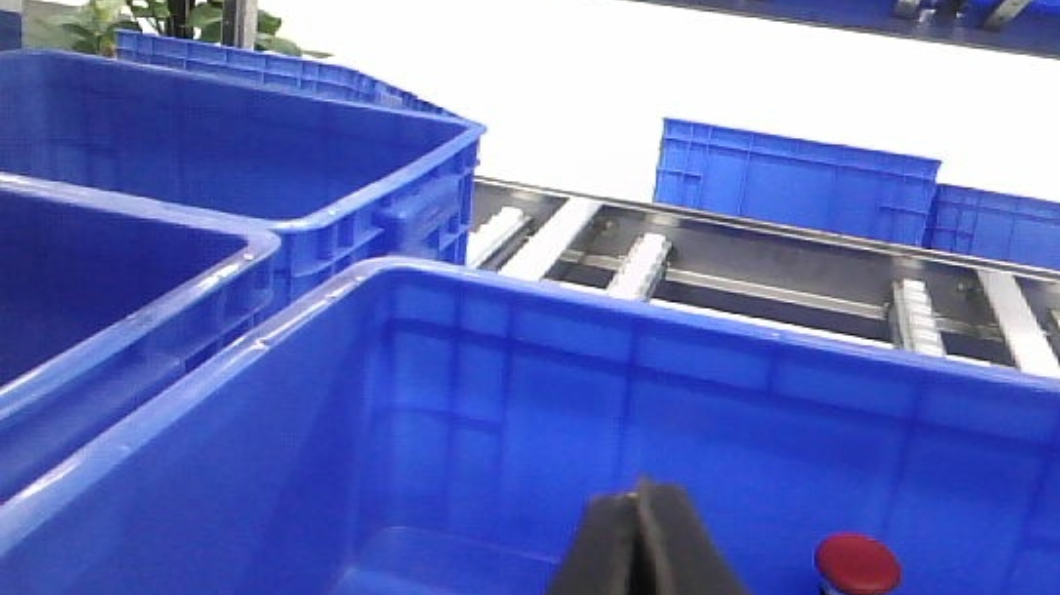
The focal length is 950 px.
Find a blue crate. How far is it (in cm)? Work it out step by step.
Location: (766, 176)
Edges: (660, 161), (930, 203)
Apparent size = sqrt((930 - 660)^2 + (203 - 161)^2) = 273 px
Actual size ≈ 32.2 cm
Distance = focal length * actual size / apparent size = 950 * 32.2 / 273 = 112.1 cm
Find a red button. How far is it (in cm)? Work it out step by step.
Location: (861, 566)
Edges: (816, 564), (898, 564)
Apparent size = 898 - 816 = 82 px
Actual size ≈ 3.7 cm
Distance = focal length * actual size / apparent size = 950 * 3.7 / 82 = 42.9 cm
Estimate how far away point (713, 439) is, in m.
0.465
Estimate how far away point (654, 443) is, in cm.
47.2
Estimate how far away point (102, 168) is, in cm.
83.2
